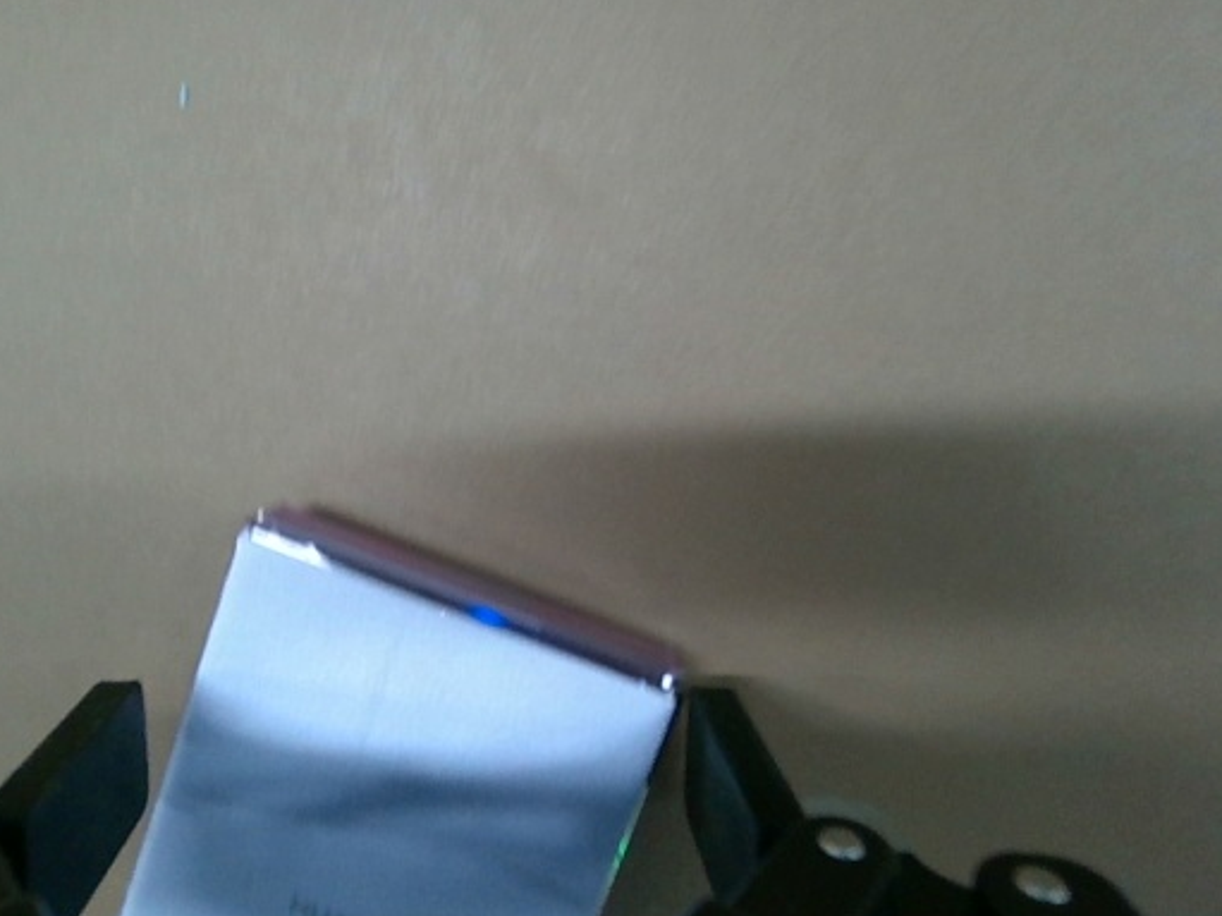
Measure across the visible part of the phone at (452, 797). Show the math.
Real span ≈ 7.1 cm
Edge pixels: (185, 715), (622, 850)
Span in pixels = √((622 - 185)² + (850 - 715)²) = 457 px
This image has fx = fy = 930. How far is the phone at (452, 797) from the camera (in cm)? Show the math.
Distance = focal length × real span / span in pixels = 930 × 7.1 / 457 = 14.4 cm
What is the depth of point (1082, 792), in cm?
14.3
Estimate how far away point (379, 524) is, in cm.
16.2
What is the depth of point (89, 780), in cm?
12.9
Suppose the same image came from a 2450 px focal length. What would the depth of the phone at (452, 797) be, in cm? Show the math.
Distance = focal length × real span / span in pixels = 2450 × 7.1 / 457 = 38.1 cm
